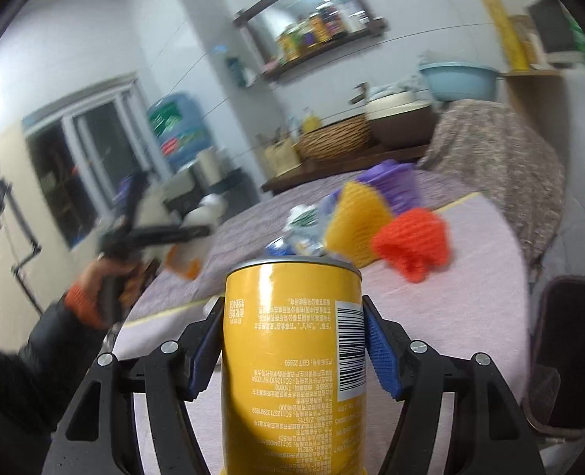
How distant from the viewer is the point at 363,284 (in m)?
0.268

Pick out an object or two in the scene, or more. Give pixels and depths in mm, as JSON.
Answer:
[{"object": "stiff yellow can", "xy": [293, 368], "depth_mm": 73}]

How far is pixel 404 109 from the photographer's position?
0.616m

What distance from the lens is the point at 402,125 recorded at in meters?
0.652

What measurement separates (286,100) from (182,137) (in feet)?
2.152

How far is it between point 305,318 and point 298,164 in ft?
3.863

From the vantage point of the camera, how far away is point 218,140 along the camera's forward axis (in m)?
1.178

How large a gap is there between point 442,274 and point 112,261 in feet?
1.247

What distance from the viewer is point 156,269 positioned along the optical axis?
758mm

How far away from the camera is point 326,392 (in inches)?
2.77

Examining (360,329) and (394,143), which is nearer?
(360,329)

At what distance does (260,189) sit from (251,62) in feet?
2.640

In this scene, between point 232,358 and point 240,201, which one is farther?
point 240,201

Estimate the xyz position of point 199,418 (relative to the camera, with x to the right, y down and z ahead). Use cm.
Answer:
(-9.7, 18.7, 17.8)

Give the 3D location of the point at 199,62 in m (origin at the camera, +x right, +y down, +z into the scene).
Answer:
(-0.481, -0.910, 0.914)

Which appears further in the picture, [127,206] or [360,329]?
[127,206]

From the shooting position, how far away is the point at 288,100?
1.261 metres

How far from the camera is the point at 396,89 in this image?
2.152 feet
